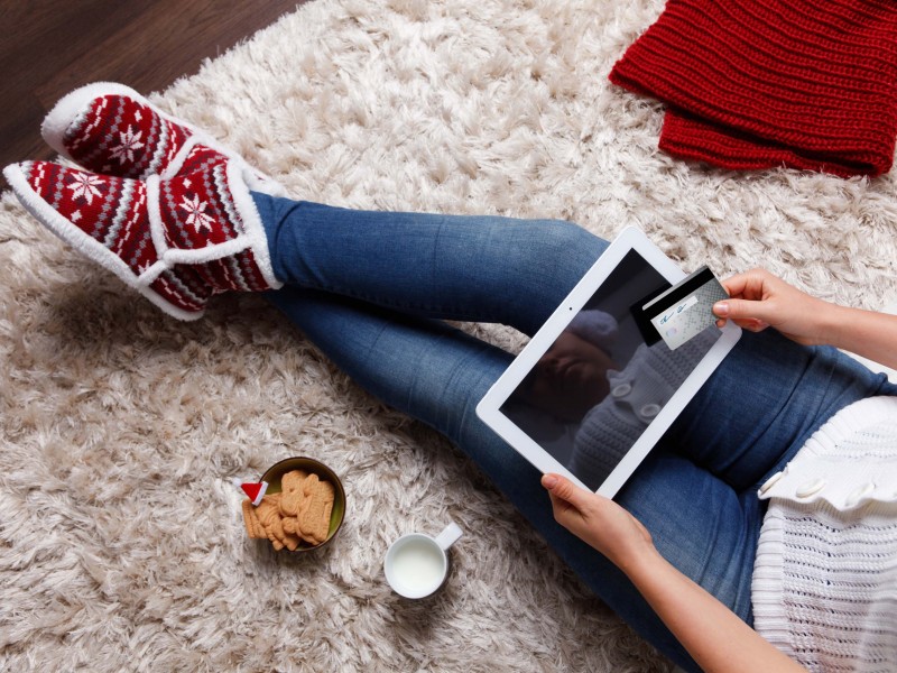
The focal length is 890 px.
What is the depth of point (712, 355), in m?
0.90
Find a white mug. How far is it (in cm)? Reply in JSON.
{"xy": [419, 562], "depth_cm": 104.6}
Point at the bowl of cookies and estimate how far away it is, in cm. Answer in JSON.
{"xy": [297, 506], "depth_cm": 102.3}
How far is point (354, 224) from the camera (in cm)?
100.8
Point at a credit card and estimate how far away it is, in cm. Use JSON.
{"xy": [685, 307], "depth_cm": 88.8}
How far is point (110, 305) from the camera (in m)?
1.12
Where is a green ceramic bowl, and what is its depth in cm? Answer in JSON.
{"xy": [322, 475], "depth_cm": 105.0}
